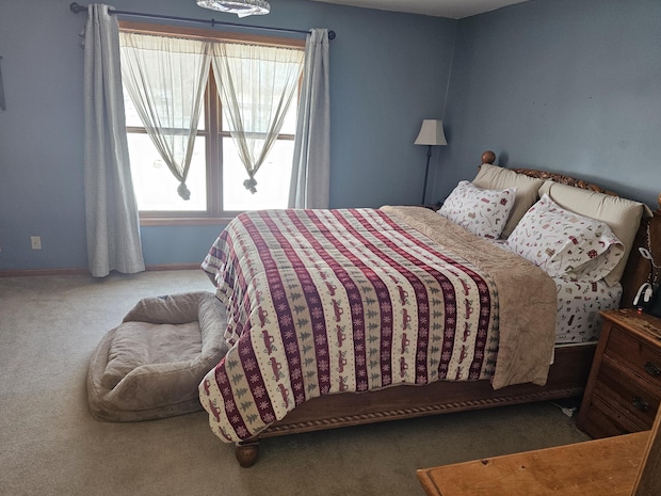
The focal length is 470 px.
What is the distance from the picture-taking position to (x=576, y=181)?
9.79 ft

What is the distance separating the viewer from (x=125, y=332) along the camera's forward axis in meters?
2.75

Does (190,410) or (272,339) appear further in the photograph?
(190,410)

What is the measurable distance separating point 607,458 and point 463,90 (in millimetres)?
3800

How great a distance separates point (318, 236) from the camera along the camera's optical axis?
9.40ft

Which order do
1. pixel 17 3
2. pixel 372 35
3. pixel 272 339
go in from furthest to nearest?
pixel 372 35 > pixel 17 3 > pixel 272 339

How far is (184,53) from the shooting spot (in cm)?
377

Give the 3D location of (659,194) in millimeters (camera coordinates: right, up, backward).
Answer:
(1753, 284, -2538)

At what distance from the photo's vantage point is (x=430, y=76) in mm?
4451

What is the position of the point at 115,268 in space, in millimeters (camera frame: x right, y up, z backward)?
(-1825, -172, -4016)

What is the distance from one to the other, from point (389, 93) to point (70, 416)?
3566mm

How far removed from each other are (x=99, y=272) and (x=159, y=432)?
2.06 metres

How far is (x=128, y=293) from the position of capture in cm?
368

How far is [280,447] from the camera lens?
7.20 feet

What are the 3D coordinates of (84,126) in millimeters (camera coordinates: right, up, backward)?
(-1897, 939, -3642)

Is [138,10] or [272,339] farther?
[138,10]

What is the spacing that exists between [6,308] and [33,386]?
1.12 metres

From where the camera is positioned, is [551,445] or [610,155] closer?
[551,445]

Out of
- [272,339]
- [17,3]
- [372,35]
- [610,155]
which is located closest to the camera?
[272,339]

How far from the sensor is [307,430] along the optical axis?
2.14m

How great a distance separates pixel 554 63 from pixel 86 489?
3639mm

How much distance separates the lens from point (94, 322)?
10.5ft

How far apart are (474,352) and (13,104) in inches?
145
